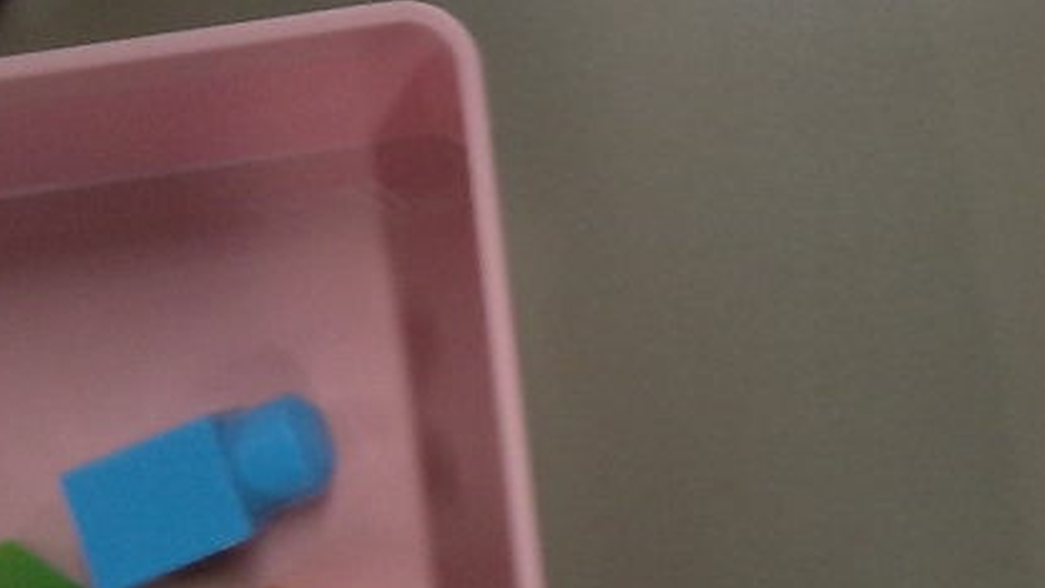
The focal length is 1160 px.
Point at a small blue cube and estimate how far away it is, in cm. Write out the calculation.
Pixel: (187, 493)
Edge pixels: (177, 427), (226, 548)
Size in the image = √((226 − 177)² + (548 − 427)²) = 131 px
Real size ≈ 3.1 cm
Distance = focal length × real size / size in the image = 1160 × 3.1 / 131 = 27.5 cm
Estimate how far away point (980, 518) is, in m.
0.32
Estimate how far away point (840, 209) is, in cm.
32.4
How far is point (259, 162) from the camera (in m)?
0.32
